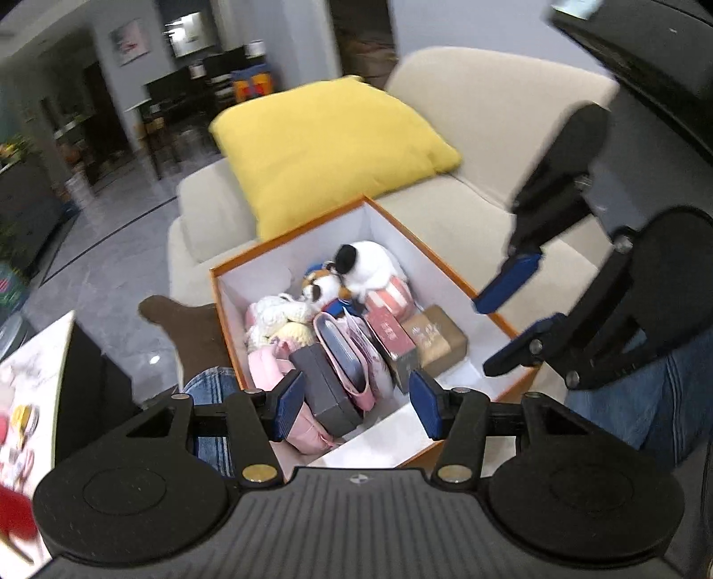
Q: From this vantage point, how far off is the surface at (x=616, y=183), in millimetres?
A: 108
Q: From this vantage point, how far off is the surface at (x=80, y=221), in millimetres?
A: 2393
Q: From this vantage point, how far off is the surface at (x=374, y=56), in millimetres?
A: 2470
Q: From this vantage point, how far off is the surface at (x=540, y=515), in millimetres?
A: 42
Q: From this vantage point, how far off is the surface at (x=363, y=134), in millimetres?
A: 613
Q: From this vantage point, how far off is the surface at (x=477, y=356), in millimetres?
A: 332
